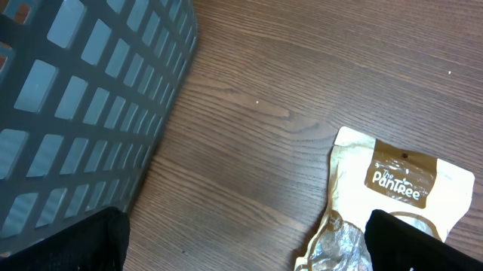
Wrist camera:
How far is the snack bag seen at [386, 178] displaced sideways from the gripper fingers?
right 164 mm

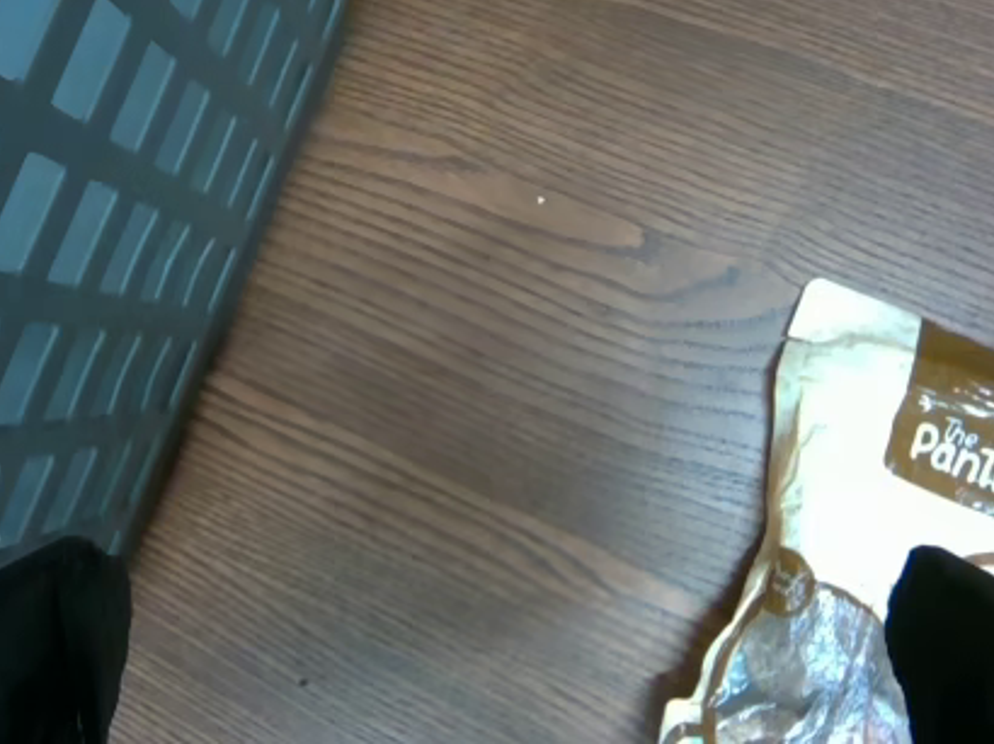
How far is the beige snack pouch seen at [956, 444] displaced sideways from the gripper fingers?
right 163 mm

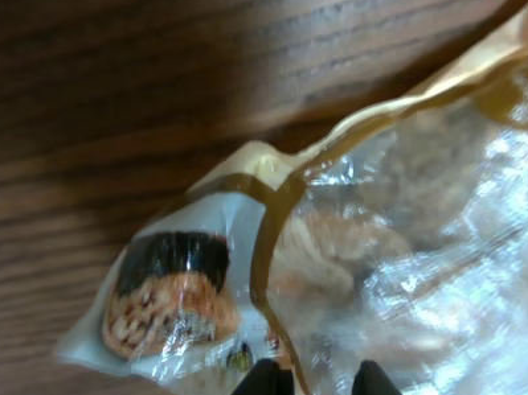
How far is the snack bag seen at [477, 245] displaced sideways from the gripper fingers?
right 50 mm

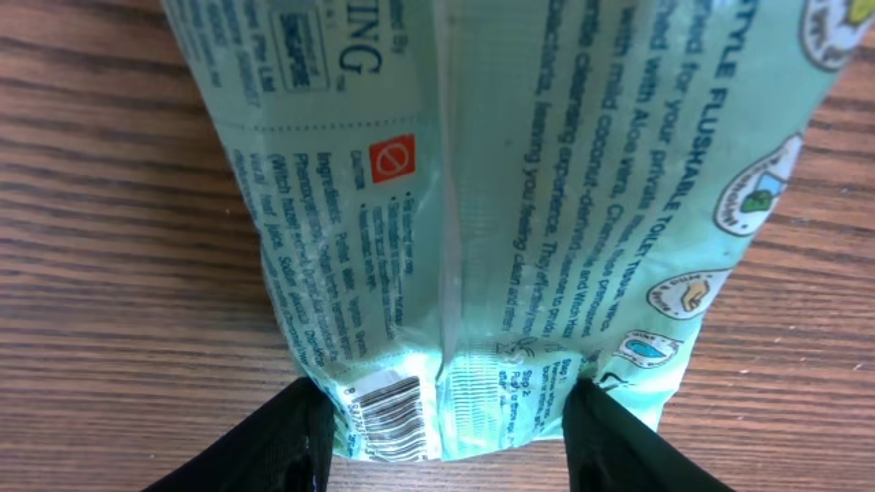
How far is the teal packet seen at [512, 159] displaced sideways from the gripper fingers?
right 11 mm

